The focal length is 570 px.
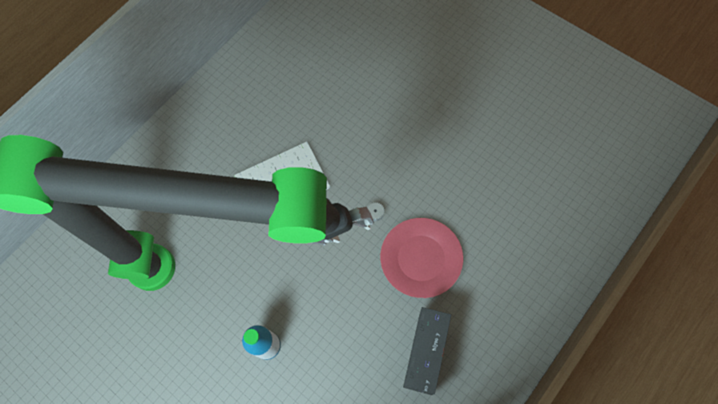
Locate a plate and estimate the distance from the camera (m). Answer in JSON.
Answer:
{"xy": [421, 257], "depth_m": 1.365}

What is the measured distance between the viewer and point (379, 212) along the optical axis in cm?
139.5

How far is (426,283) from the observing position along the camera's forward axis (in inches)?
52.77

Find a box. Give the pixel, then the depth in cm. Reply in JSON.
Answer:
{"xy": [427, 351], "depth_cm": 119.4}

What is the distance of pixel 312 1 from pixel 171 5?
0.44m

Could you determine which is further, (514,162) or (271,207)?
(514,162)

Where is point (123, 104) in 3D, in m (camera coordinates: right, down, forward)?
(-0.589, -0.243, 1.424)

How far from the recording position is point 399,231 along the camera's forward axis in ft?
4.54

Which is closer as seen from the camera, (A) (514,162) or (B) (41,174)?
(B) (41,174)

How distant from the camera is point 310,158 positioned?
146.3 centimetres

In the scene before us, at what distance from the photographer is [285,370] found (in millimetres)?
1294

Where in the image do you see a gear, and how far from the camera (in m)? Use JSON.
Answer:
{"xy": [377, 209], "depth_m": 1.397}

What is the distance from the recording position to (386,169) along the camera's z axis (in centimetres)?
145.3

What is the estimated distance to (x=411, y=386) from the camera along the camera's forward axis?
1171 mm

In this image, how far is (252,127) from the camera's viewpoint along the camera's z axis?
1514 mm

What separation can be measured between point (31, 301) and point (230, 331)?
497 mm

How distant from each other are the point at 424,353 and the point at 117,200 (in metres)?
0.69

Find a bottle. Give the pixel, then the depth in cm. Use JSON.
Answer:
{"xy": [261, 342], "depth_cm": 117.7}

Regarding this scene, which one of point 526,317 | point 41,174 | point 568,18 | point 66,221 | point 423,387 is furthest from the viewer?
point 568,18

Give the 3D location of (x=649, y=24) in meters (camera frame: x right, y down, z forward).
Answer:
(1.155, -0.706, 2.268)

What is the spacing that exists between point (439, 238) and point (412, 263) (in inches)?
3.54
